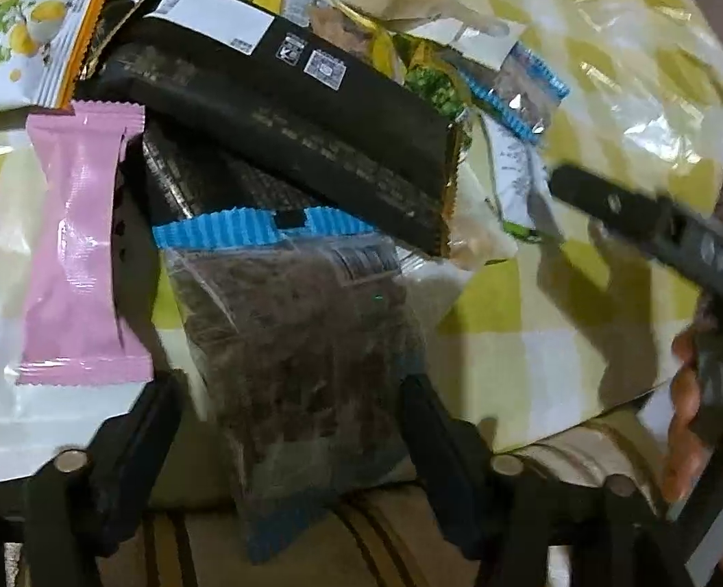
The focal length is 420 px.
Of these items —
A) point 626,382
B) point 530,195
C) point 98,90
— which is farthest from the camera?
point 626,382

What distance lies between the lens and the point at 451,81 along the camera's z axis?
0.179 meters

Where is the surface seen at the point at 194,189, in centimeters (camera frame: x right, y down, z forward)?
(-5.0, -3.1, 11.7)

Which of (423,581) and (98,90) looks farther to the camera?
(423,581)

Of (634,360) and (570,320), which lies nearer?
(570,320)

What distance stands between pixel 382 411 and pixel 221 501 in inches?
2.31

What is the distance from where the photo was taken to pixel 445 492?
0.083 metres

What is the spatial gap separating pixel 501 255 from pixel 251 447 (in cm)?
14.5

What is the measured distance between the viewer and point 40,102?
88mm

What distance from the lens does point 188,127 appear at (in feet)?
0.362

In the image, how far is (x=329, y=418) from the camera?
115 mm

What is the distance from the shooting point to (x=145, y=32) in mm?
97

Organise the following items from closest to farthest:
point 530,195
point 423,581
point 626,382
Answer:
point 423,581 → point 530,195 → point 626,382

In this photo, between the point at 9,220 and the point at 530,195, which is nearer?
the point at 9,220

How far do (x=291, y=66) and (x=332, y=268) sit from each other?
6.7 cm

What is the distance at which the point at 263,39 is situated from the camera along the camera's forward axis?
11.7 centimetres

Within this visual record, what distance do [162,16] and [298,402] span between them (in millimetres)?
124

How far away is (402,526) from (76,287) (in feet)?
0.430

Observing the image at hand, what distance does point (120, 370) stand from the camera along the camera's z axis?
9.9 centimetres

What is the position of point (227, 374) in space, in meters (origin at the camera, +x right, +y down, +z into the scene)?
(-0.032, 0.020, 0.099)

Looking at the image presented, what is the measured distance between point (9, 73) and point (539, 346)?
25.6 cm

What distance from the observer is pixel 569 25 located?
1.088 feet

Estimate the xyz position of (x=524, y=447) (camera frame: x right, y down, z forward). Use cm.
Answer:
(8.5, 7.8, 19.4)
